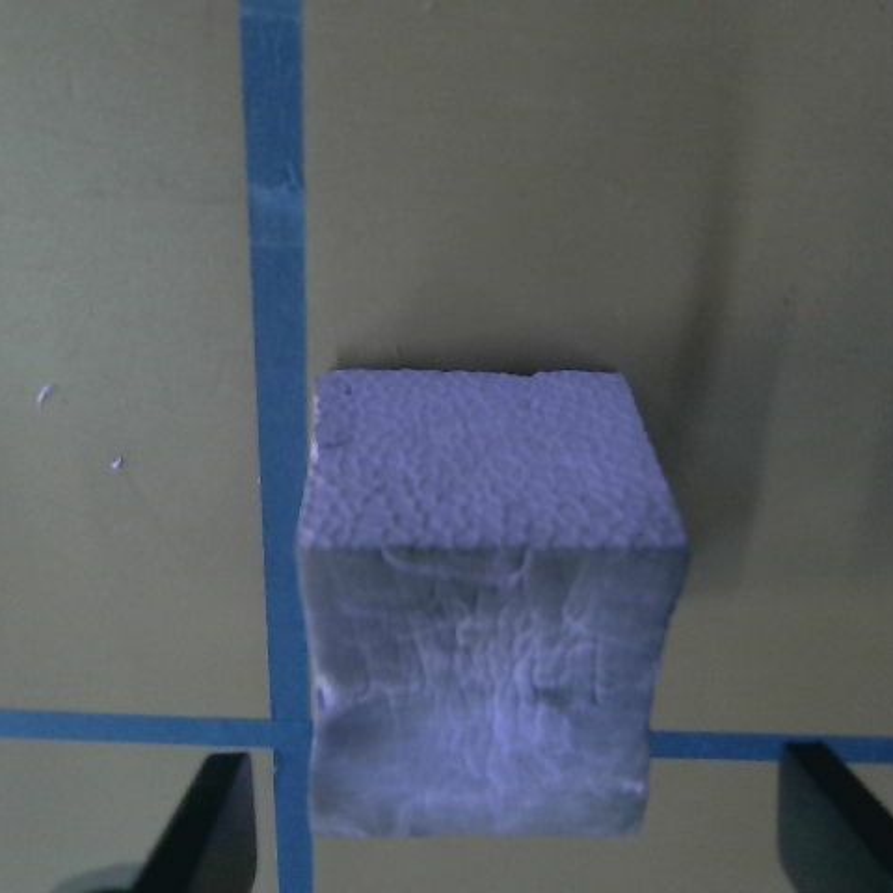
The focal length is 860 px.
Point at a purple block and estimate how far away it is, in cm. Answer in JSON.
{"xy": [486, 605], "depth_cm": 12.8}
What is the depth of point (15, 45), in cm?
14.0
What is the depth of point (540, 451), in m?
0.14
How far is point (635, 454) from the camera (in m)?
0.14
